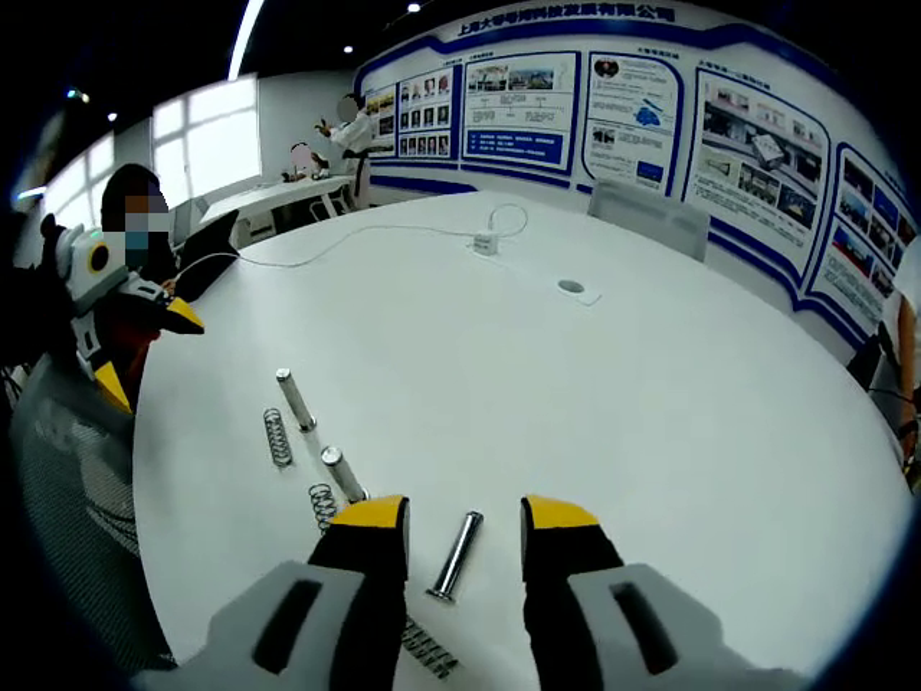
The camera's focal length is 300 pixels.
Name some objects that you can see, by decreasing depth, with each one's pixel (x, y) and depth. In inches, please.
gray mesh chair: [341, 202], 81.5 in
white desk: [249, 203], 56.6 in
gray mesh chair: [679, 226], 29.6 in
white power adapter: [484, 244], 19.1 in
metal spring: [279, 448], 7.5 in
metal pin: [284, 377], 7.1 in
metal spring: [324, 504], 6.6 in
metal pin: [333, 458], 5.4 in
metal pin: [443, 586], 4.9 in

